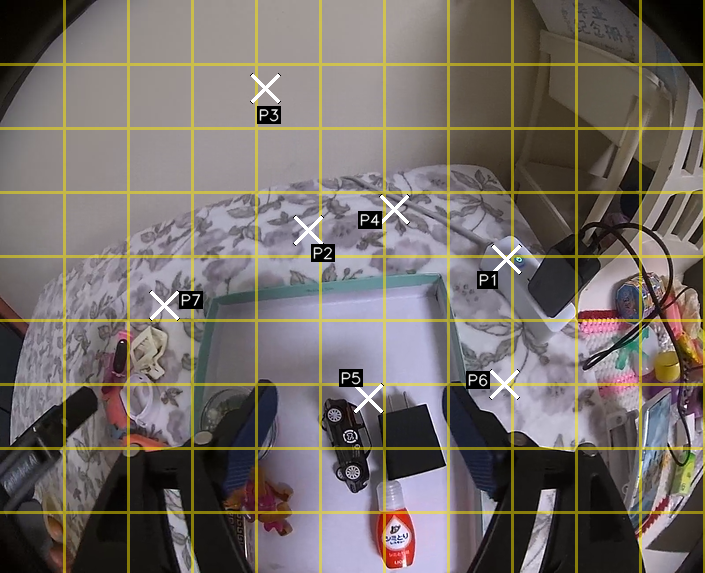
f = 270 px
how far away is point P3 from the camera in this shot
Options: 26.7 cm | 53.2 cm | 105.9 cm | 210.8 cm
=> 26.7 cm
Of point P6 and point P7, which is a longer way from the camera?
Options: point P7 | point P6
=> point P7
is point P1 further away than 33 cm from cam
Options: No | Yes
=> No
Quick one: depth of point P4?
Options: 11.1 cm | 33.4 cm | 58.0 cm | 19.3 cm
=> 33.4 cm
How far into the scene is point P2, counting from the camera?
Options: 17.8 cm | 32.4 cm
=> 32.4 cm
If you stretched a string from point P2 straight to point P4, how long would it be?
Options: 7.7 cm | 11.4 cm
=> 11.4 cm
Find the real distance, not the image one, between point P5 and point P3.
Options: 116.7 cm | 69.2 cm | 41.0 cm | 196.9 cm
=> 41.0 cm
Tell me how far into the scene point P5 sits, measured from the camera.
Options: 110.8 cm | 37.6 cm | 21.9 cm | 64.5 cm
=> 21.9 cm
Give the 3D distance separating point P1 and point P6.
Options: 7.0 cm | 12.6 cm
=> 12.6 cm
